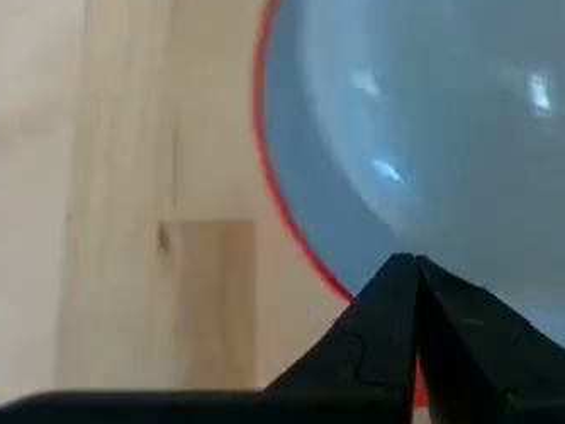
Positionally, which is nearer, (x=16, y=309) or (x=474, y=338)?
(x=474, y=338)

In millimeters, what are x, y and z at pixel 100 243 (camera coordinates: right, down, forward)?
(-84, 14, 277)

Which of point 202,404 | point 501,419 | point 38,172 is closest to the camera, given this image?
point 202,404

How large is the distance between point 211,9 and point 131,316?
15.7 cm

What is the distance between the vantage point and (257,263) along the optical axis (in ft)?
0.85

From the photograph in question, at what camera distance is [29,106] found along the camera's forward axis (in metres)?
0.30

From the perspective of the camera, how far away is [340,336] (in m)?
0.07

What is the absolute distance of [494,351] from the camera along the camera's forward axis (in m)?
0.06

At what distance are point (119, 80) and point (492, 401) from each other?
268 mm

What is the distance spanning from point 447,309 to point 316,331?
0.17 metres

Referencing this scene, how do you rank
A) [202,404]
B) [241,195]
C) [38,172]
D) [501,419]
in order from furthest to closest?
[38,172] → [241,195] → [501,419] → [202,404]

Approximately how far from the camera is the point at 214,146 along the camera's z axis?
27.3 cm

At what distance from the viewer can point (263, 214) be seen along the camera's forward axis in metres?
0.26

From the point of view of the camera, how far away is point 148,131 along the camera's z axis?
28.2 cm

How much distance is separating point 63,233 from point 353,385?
0.819ft

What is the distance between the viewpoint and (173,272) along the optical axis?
0.876ft

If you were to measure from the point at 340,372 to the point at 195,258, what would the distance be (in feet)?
0.69

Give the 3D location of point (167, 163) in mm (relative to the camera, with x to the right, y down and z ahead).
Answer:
(-55, -24, 277)

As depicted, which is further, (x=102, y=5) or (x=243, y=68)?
(x=102, y=5)

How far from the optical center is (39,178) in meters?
0.29

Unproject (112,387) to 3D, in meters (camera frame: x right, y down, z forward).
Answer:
(-0.074, 0.078, 0.264)

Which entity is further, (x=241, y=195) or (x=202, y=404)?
(x=241, y=195)
